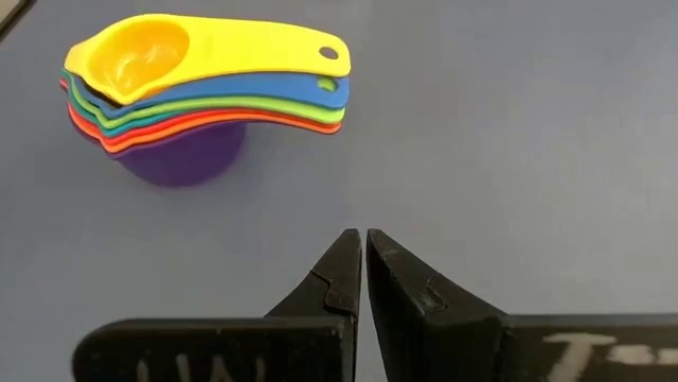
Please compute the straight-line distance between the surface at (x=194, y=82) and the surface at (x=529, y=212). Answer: ~186 millimeters
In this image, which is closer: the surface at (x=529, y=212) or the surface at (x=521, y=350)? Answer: The surface at (x=521, y=350)
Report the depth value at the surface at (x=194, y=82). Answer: ~158 millimeters
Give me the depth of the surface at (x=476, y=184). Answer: ~200 millimeters
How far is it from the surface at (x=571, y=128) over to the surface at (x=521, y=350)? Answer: ~230 millimeters
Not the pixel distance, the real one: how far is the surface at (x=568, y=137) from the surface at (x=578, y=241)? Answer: ~70 millimeters
